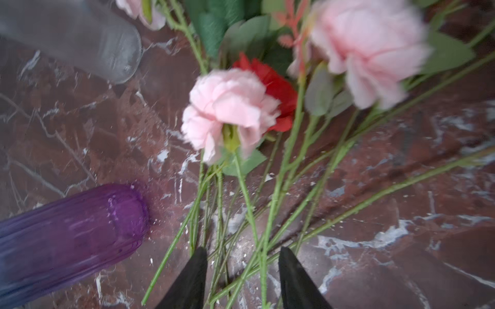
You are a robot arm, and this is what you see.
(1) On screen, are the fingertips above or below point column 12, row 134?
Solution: Below.
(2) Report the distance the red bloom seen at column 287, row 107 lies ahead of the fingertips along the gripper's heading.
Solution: 9 cm.
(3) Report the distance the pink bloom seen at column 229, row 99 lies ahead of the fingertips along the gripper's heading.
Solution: 6 cm.
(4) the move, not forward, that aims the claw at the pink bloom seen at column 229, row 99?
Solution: 1 cm to the left; 7 cm up.
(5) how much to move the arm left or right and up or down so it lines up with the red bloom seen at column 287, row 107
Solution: 4 cm to the right; 6 cm up.
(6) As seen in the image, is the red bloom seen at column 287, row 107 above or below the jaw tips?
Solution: Above.
